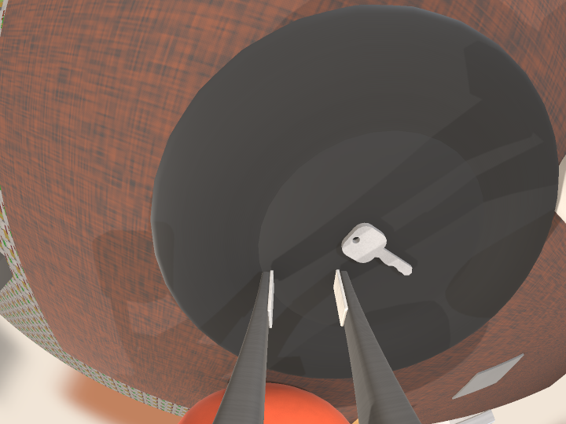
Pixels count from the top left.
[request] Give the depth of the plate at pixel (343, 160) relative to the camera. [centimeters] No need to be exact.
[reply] about 11 centimeters
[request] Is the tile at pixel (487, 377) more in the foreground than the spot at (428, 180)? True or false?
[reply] false
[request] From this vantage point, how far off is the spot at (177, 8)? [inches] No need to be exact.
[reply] about 3 inches
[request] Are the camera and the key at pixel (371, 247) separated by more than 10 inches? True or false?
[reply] false
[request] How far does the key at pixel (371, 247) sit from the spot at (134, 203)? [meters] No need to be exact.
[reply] about 0.13 meters
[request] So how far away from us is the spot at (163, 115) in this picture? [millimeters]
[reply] about 105 millimeters
